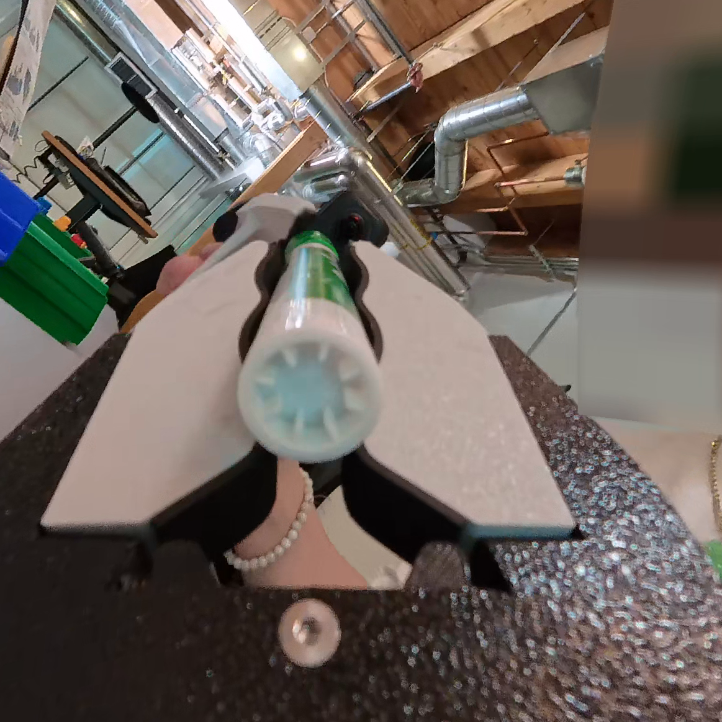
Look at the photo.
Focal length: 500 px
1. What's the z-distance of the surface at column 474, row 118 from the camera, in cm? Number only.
271.9
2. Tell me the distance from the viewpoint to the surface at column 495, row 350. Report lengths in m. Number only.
0.093
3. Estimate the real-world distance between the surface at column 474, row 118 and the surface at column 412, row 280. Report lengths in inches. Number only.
118.6
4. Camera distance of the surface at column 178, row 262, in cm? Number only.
27.0
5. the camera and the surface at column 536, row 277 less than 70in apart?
No.
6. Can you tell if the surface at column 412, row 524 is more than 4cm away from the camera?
Yes.
